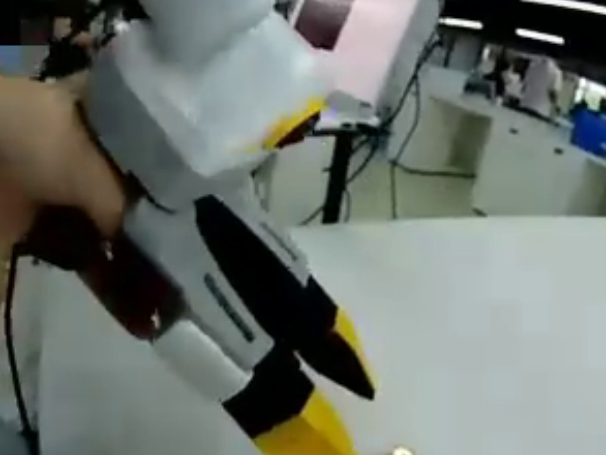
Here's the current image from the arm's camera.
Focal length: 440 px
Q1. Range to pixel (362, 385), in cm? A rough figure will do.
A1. From the viewpoint of this photo, pixel (362, 385) is 20 cm away.

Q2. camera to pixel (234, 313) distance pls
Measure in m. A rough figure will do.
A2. Pixel (234, 313) has a depth from the camera of 0.15 m.

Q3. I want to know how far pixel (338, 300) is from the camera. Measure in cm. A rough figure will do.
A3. Along the camera's viewing axis, pixel (338, 300) is 43 cm out.

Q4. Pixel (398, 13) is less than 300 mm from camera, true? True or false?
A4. False.

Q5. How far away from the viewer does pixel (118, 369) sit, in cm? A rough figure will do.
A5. The estimated depth of pixel (118, 369) from the camera is 31 cm.

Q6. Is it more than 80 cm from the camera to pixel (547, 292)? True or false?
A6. False.

